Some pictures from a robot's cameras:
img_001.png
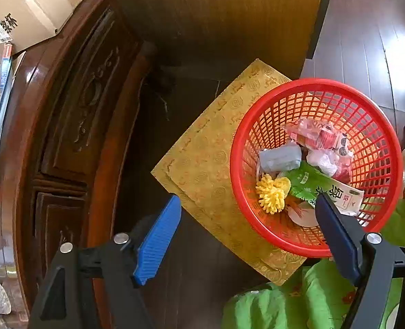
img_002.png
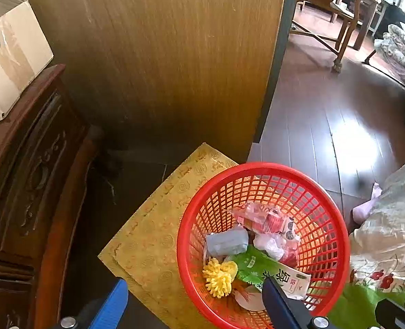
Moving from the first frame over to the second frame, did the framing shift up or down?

up

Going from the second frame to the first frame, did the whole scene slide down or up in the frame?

up

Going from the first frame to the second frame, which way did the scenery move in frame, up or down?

down

